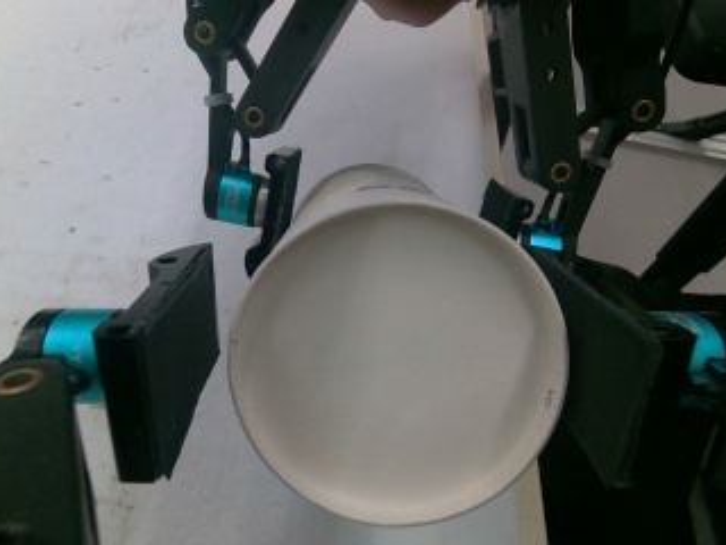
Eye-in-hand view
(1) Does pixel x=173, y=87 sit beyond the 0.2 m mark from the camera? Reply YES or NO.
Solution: YES
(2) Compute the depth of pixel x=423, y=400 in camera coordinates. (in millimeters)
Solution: Roughly 82 mm from the viewpoint.
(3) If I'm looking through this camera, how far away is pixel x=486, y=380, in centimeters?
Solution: Estimated at 8.2 cm.
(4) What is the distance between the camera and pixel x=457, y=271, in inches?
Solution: Roughly 3.1 in from the viewpoint.
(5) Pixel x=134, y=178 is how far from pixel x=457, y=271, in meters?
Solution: Close to 0.206 m.
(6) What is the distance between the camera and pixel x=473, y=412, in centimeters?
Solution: Pixel x=473, y=412 sits about 8.3 cm away.
